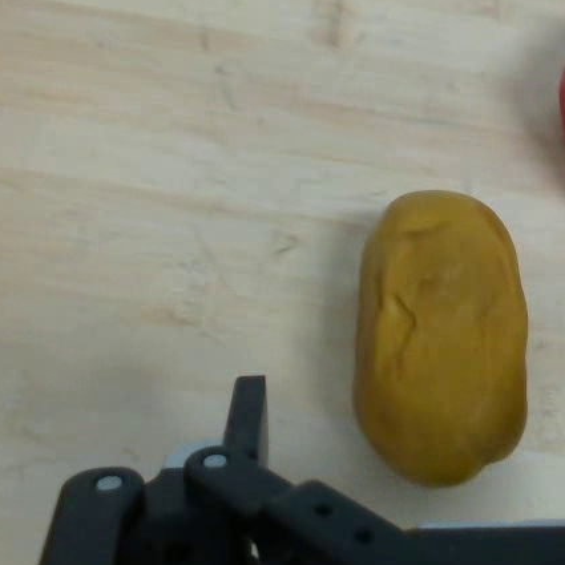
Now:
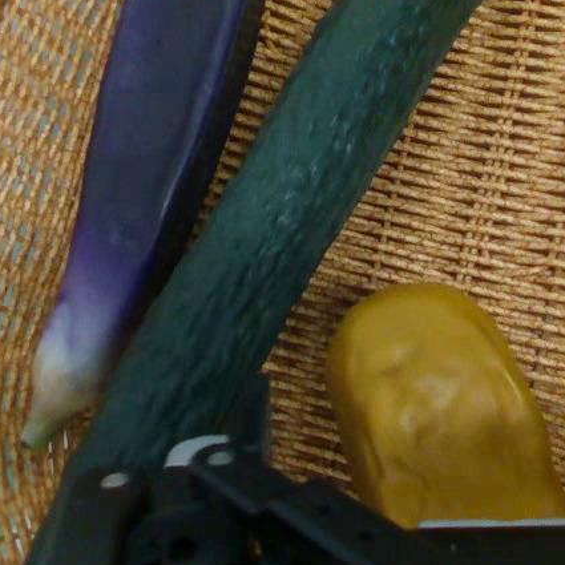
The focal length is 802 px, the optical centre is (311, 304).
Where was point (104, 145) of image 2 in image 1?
out of view
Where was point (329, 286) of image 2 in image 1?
out of view
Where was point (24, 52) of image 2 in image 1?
out of view
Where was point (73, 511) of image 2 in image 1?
on the gripper
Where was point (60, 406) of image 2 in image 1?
out of view
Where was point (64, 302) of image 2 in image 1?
out of view
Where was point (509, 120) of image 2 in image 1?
out of view
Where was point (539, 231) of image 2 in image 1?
out of view
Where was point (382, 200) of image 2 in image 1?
out of view
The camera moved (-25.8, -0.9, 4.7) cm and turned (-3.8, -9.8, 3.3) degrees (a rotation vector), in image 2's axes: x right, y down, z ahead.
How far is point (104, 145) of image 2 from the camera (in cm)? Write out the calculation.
In image 1: out of view, so can't triangulate
Depth by eye ≈ 26.1 cm
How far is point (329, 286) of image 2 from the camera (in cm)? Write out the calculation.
In image 1: out of view, so can't triangulate
Depth by eye ≈ 27.6 cm
